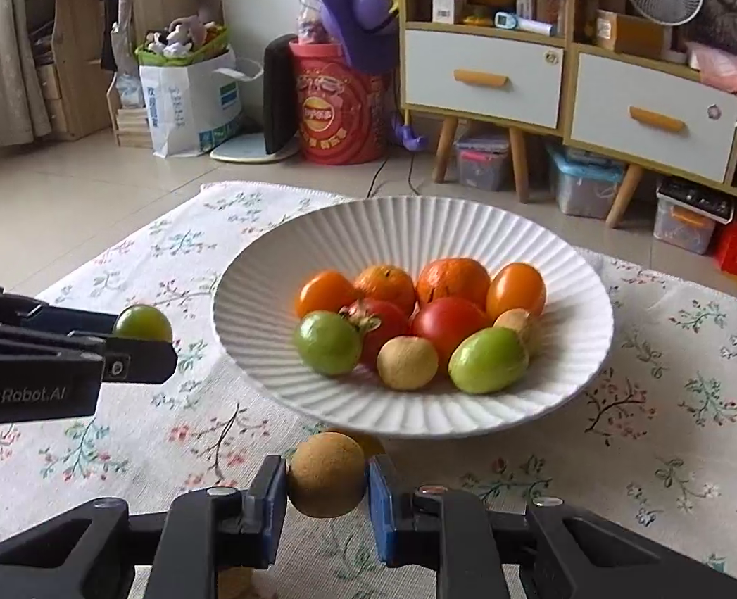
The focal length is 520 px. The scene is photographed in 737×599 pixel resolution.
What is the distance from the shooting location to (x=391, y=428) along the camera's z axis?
0.591ft

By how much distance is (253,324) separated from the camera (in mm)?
249

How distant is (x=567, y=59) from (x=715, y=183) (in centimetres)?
38.1

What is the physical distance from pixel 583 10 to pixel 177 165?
1138 mm

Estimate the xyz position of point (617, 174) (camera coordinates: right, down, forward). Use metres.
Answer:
(0.536, -0.274, 1.016)

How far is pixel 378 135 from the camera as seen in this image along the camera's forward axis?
1.316m

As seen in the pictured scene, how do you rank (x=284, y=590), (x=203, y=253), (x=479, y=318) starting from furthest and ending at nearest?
(x=203, y=253) > (x=479, y=318) > (x=284, y=590)

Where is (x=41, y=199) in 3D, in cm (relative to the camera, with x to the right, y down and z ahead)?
(-94.0, -31.3, 129.5)

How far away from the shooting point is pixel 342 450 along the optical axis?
0.137 meters

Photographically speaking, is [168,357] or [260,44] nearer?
[168,357]

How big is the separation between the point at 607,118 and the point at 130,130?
1.418 m

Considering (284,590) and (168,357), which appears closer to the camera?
(284,590)

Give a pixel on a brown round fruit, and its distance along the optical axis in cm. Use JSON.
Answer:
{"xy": [328, 484], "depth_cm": 13.2}

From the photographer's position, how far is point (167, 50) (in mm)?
1259

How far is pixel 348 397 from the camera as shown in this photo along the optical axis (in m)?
0.213

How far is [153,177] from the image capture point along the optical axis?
4.424 feet

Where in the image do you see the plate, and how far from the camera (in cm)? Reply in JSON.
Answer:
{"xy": [401, 234], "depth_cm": 32.5}

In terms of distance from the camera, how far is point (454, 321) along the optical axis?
9.13 inches

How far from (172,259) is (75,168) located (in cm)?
143.8
